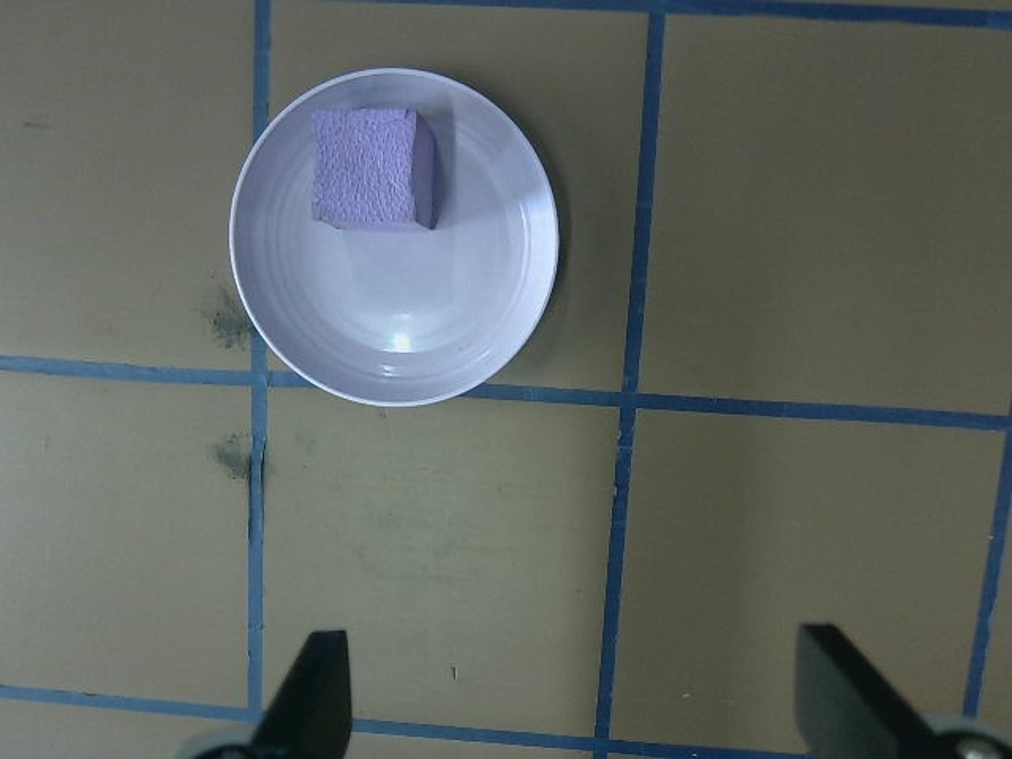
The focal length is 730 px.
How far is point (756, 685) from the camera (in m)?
0.485
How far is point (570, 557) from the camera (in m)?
0.481
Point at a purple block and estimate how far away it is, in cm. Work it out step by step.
Pixel: (373, 177)
Edge pixels: (373, 109), (373, 228)
Span in the image = 228 − 109 = 119 px
Physical span ≈ 6.2 cm
Depth = focal length × physical span ÷ span in the image = 730 × 6.2 ÷ 119 = 38.0 cm
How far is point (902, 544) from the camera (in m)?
0.468
